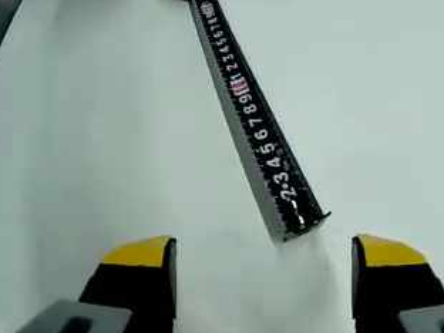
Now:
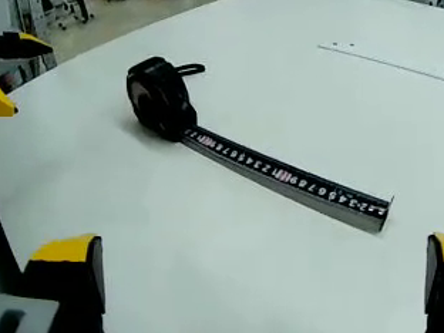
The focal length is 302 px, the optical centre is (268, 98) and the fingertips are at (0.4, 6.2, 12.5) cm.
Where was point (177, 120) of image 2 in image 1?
out of view
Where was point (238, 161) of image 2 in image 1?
[213, 44]
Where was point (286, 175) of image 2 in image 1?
[242, 88]
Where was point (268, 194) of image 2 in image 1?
[211, 97]
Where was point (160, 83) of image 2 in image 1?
out of view
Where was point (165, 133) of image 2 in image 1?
out of view
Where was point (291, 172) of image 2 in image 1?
[249, 88]
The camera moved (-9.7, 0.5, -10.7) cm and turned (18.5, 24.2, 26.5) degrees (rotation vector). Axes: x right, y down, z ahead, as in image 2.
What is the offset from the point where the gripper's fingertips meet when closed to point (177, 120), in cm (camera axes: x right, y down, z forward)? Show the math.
Same point in image 1: out of view, so can't triangulate
Depth ≈ 32.3 cm
Right of the camera ≈ -10.1 cm
Down from the camera ≈ 2.4 cm
Offset = (right, down, depth) - fingertips = (-10.1, 2.4, 32.3) - (0.4, 6.2, 12.5) = (-10.5, -3.8, 19.8) cm
Would closing now pinch that exact spot? no
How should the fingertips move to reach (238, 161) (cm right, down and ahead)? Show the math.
Same point in image 1: (213, 44)
Lens distortion: small
With the camera's turn undone = (213, 44) rotated by (-18.5, -24.2, -26.5) degrees = (64, 211)
Disparity in x = 64 - 238 = -174 px
Pixels from centre = 64 - 268 = -204 px
Depth = (focal length · move right - pixels from centre · move ahead) / disparity = (302 · (-9.7) - (-204) · (-10.7)) / (-174) = (-2929.4 - 2182.8) / (-174) = -5112.2 / (-174) = 29.4 cm
Right of the camera ≈ -3.0 cm
Down from the camera ≈ 6.3 cm
Offset = (right, down, depth) - fingertips = (-3.0, 6.3, 29.4) - (0.4, 6.2, 12.5) = (-3.4, 0.1, 16.9) cm
Would closing now pinch that exact spot? no
